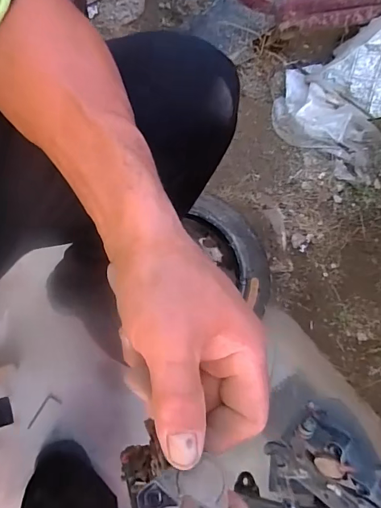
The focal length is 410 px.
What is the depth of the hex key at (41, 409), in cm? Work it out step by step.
Edge pixels: (27, 427), (61, 400)
Actual size ≈ 8.3 cm
Size in pixels = √((61 − 27)² + (427 − 400)²) = 43 px
Depth = focal length × actual size / size in pixels = 410 × 8.3 / 43 = 79.1 cm
